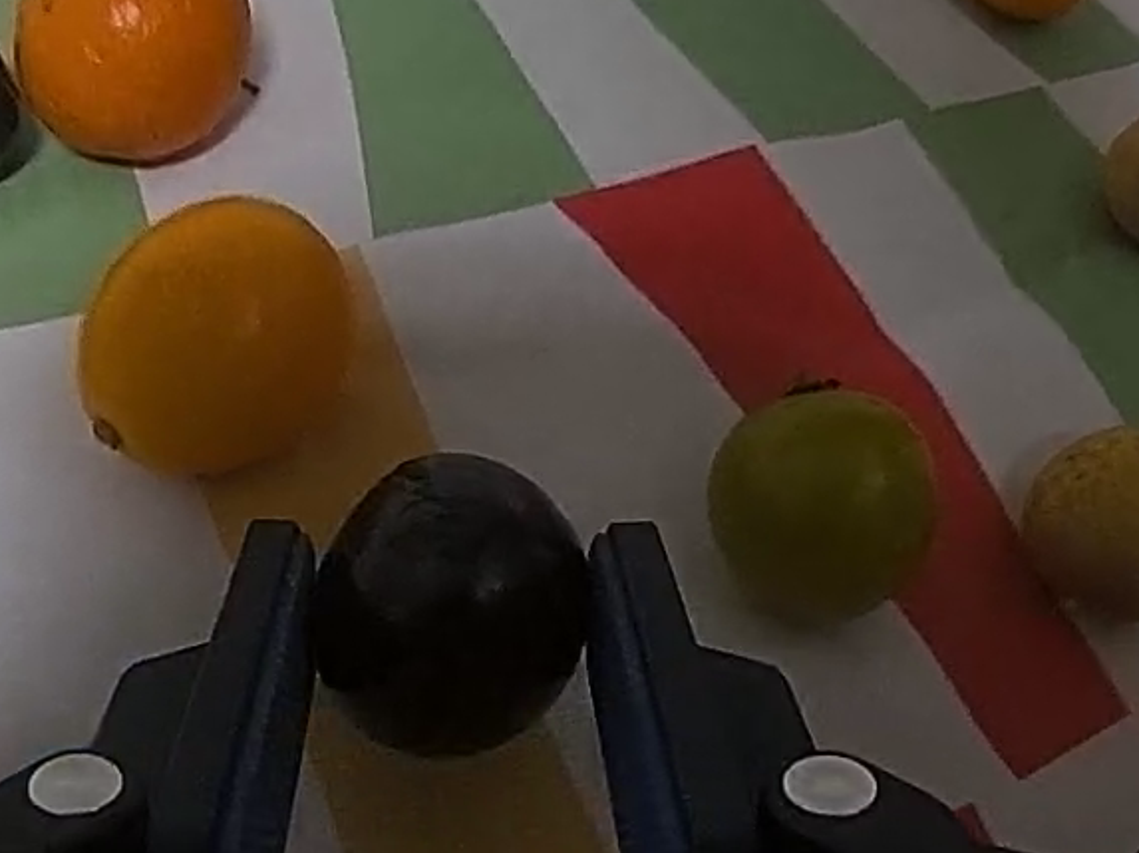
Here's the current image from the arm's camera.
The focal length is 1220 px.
What's the as-the-crow-flies distance from the dark green tomato located at (458, 587) to the green fruit located at (821, 490) (inches)? No need to be exact. Reply in plain English. -> The distance from the dark green tomato located at (458, 587) to the green fruit located at (821, 490) is 2 inches.
the dark green tomato located at (458, 587) broader than 0.47 inches
Yes or no? -> yes
Which is the far one, the green fruit located at (821, 490) or the dark green tomato located at (458, 587)? Reply in plain English. -> Of the green fruit located at (821, 490) and the dark green tomato located at (458, 587), the more remote from the camera is the green fruit.
What depth does the camera see the yellowish fruit located at (1120, 515) at (inches)? No need to be exact. Reply in plain English. -> The distance from the camera to the yellowish fruit located at (1120, 515) comes out to 5 inches.
